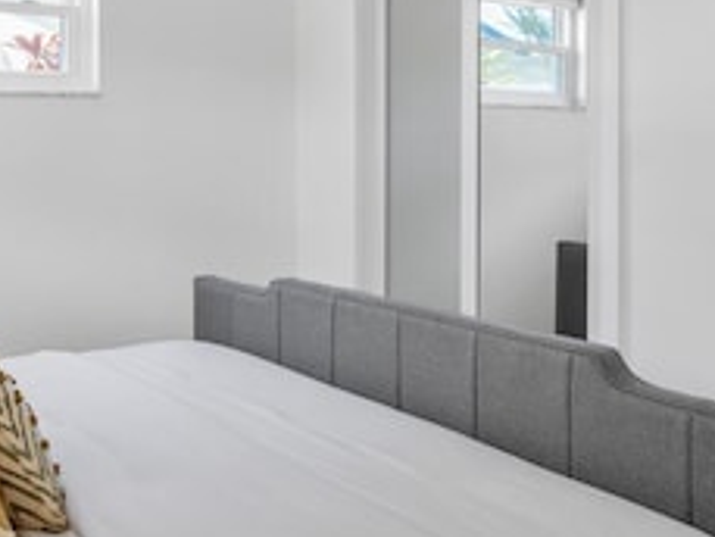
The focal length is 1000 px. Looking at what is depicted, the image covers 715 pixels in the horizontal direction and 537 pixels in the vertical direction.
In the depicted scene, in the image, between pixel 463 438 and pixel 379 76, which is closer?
pixel 463 438

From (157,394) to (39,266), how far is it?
1.57 meters

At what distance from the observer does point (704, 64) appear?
2854mm

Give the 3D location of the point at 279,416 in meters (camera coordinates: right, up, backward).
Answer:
(-0.17, -0.31, -2.20)

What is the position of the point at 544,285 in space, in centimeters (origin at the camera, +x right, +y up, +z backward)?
(66, -5, -362)

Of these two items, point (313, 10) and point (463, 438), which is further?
point (313, 10)

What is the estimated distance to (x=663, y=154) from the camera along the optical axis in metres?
2.99

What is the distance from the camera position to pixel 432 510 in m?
1.71

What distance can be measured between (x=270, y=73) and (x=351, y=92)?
41cm

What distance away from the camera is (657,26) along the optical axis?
2.97 m

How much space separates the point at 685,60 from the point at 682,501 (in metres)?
1.55

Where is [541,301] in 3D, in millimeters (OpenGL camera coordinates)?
(655, -102, -3658)

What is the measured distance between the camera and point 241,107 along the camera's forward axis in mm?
4188

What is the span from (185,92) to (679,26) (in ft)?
6.53

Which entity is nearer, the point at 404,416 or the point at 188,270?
the point at 404,416

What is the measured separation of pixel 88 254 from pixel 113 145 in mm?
432

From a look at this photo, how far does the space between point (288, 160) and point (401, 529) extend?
9.56ft

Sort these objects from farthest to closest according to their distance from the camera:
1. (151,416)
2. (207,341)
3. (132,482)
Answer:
(207,341) > (151,416) > (132,482)

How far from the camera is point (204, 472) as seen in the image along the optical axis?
186 cm

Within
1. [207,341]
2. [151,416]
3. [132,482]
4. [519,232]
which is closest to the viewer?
[132,482]

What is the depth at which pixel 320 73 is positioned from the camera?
4253 millimetres

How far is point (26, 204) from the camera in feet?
12.0

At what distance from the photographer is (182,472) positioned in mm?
1859
